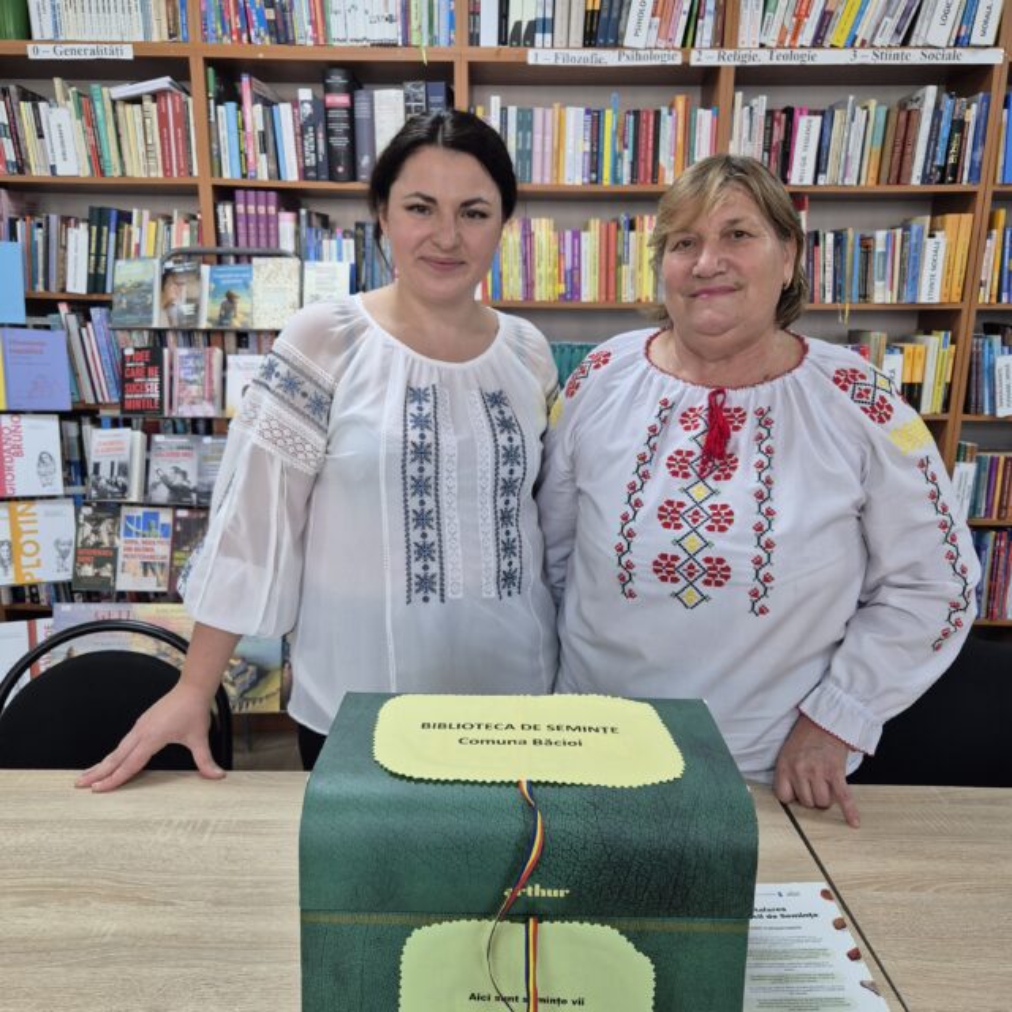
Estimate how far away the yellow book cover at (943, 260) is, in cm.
300.6
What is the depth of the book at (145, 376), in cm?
263.9
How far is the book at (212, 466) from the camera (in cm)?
270.8
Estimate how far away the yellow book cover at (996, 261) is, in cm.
298.2
